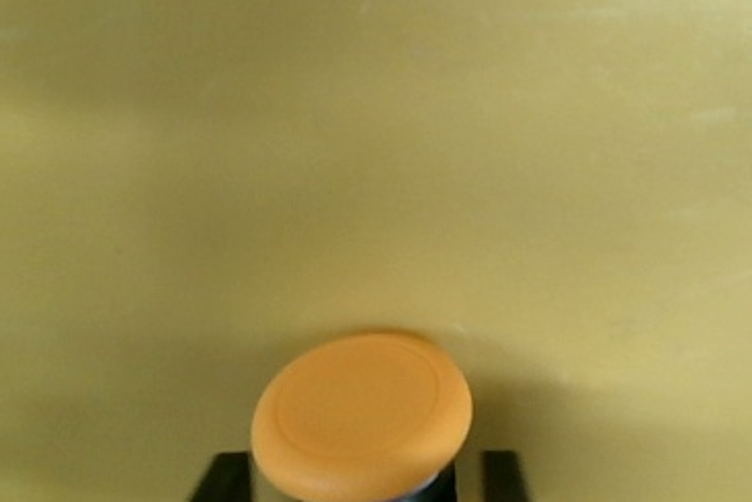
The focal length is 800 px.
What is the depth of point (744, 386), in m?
0.15
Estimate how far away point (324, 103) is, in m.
0.14
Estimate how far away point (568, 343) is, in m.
0.15
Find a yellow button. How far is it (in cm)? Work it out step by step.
Pixel: (365, 416)
Opposite edges: (252, 448), (467, 394)
Size in pixels = √((467 - 252)² + (448 - 394)²) = 222 px
Actual size ≈ 3.7 cm
Depth = focal length · actual size / size in pixels = 800 · 3.7 / 222 = 13.3 cm
